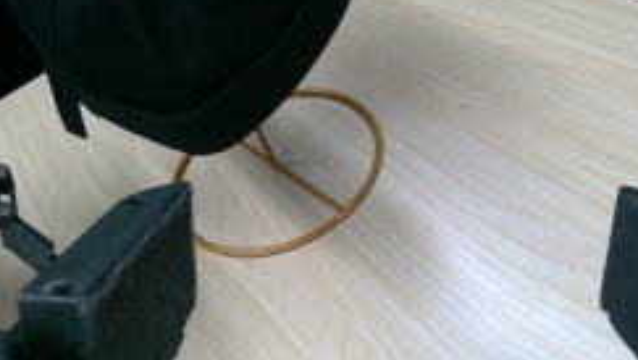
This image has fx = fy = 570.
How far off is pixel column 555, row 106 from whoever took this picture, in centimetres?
The depth is 37.9 cm.
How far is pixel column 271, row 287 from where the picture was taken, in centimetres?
Estimated at 34.8 cm.
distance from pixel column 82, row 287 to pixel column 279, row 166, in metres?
Straight line: 0.349 m.
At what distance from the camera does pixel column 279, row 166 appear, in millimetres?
Maybe 415 mm.
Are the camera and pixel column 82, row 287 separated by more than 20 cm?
no
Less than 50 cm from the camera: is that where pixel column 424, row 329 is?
yes
